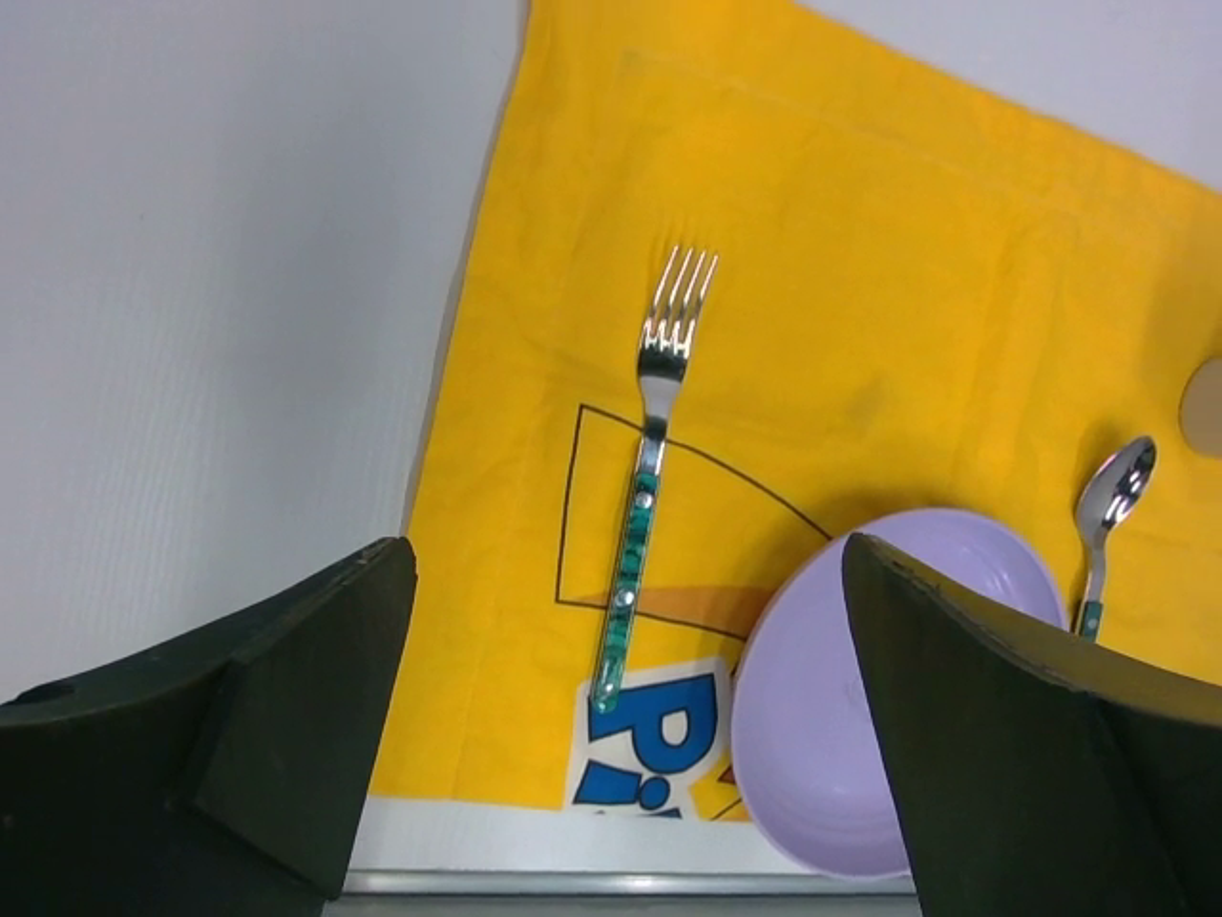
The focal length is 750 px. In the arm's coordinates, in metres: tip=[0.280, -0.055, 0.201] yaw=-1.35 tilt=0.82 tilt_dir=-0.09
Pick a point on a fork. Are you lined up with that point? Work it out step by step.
Fork: pixel (669, 333)
Going straight down, the gripper lands at: (500, 464)
Offset right in the picture ≈ 0.076 m
Offset up in the picture ≈ 0.058 m
Picture right, in the arm's axes = (cos(yaw), sin(yaw)) = (cos(-1.35), sin(-1.35)) = (0.219, -0.976)
Picture up, in the arm's axes = (-sin(yaw), cos(yaw)) = (0.976, 0.219)
Move = offset right × picture right + offset up × picture up = 0.076 × (0.219, -0.976) + 0.058 × (0.976, 0.219) = (0.073, -0.061) m
Goal = tip + move = (0.280, -0.055) + (0.073, -0.061) = (0.353, -0.116) m
Length of the move = √(0.073² + (-0.061)²) = 0.095 m
Lined up (within 0.02 m)? 0.095 ≥ 0.02, so no
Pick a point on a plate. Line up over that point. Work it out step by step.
Plate: pixel (804, 746)
Going straight down, the gripper lands at: (500, 464)
Offset right in the picture ≈ 0.155 m
Offset up in the picture ≈ -0.153 m
Picture right, in the arm's axes = (cos(yaw), sin(yaw)) = (cos(-1.35), sin(-1.35)) = (0.219, -0.976)
Picture up, in the arm's axes = (-sin(yaw), cos(yaw)) = (0.976, 0.219)
Move = offset right × picture right + offset up × picture up = 0.155 × (0.219, -0.976) + (-0.153) × (0.976, 0.219) = (-0.115, -0.185) m
Goal = tip + move = (0.280, -0.055) + (-0.115, -0.185) = (0.165, -0.240) m
Length of the move = √((-0.115)² + (-0.185)²) = 0.218 m
Lined up before the move (within 0.02 m)? 0.218 ≥ 0.02, so no
